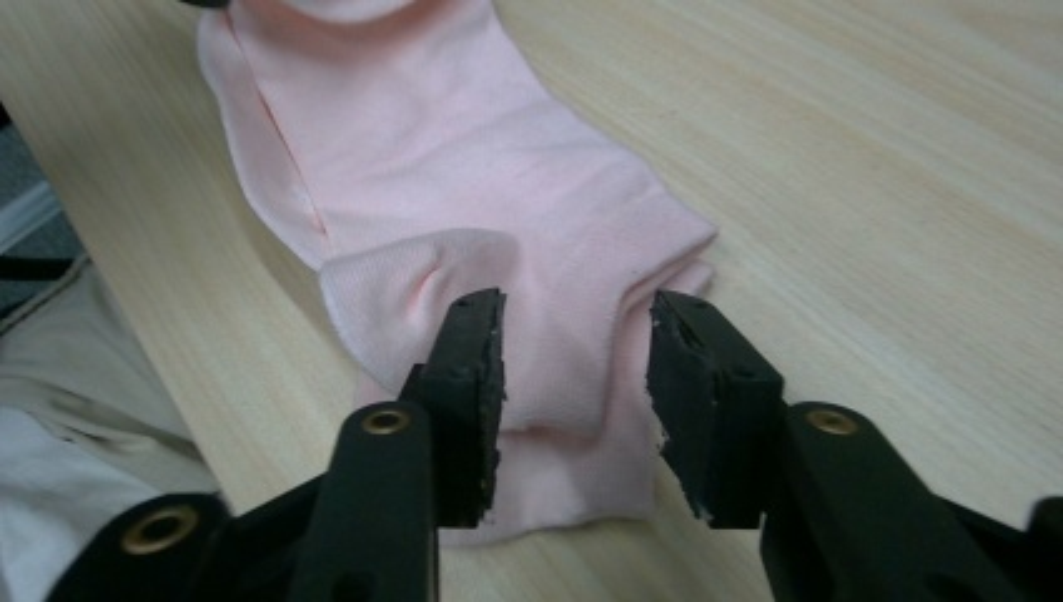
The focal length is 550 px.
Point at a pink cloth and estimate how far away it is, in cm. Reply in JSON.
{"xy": [429, 179], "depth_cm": 14.9}
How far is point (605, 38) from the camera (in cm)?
17.8
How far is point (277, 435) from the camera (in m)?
0.145
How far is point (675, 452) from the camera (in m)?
0.080
